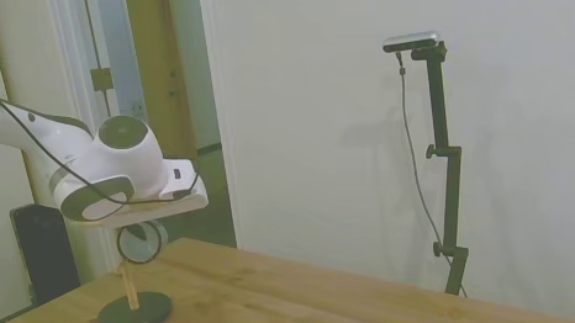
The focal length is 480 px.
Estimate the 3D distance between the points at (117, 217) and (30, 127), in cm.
23.9
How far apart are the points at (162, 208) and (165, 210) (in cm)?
0.9
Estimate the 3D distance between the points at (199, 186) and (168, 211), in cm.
8.3
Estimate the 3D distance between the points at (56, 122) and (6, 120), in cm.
9.7
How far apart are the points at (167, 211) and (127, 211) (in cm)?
7.2
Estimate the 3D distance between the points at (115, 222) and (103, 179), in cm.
19.9
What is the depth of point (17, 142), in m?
0.705
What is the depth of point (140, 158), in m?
0.712
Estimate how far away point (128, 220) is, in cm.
89.1
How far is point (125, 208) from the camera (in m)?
0.856
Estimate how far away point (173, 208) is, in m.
0.897
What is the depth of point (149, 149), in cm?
71.9
